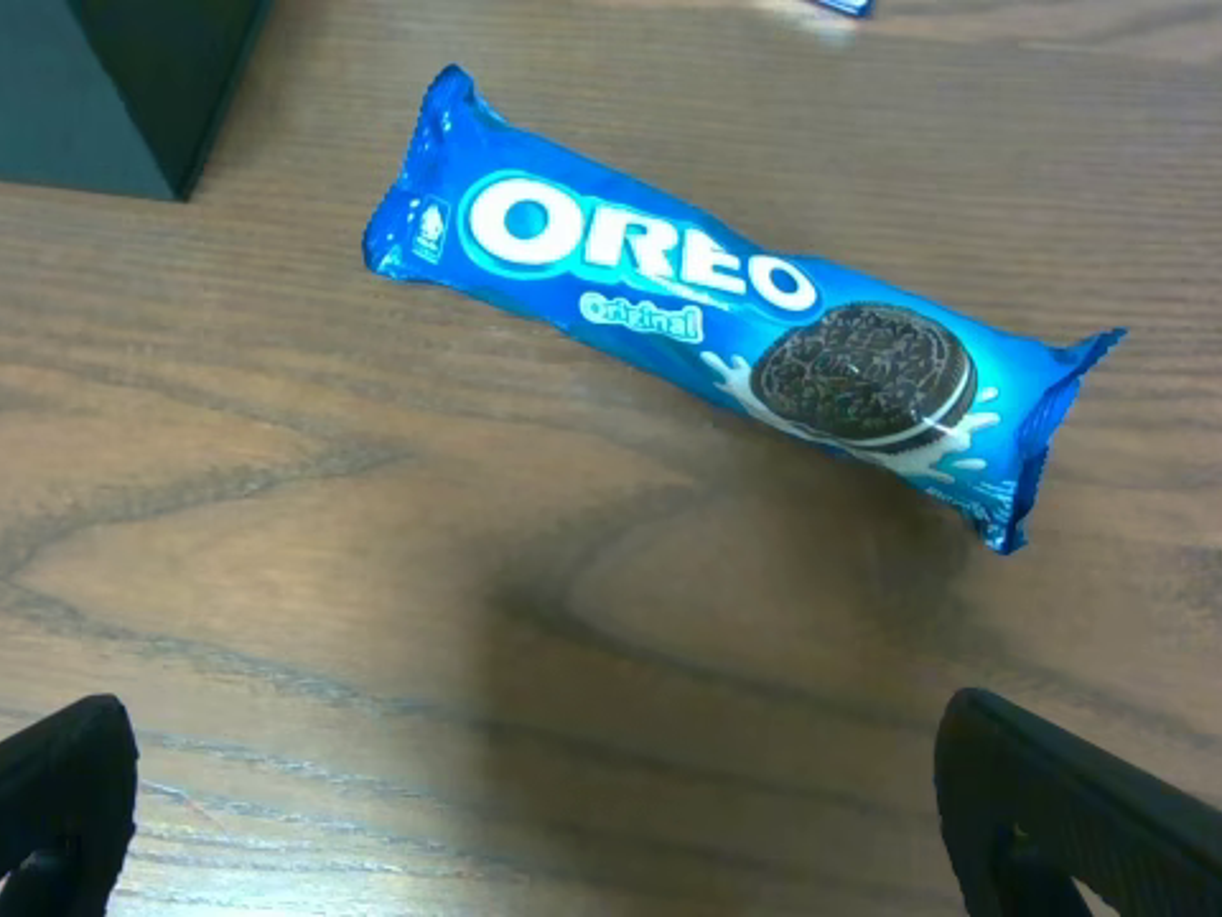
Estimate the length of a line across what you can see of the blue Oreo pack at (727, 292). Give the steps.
True size ≈ 16.9 cm
Opposite edges: (410, 150), (1049, 436)
Size in pixels = √((1049 - 410)² + (436 - 150)²) = 700 px
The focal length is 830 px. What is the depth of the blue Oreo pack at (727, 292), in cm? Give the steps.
Depth = focal length · true size / size in pixels = 830 · 16.9 / 700 = 20.0 cm
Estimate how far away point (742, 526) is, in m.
0.21
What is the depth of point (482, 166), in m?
0.21
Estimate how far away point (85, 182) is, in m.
0.25
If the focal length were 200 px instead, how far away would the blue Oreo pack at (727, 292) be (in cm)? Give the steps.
Depth = focal length · true size / size in pixels = 200 · 16.9 / 700 = 4.8 cm
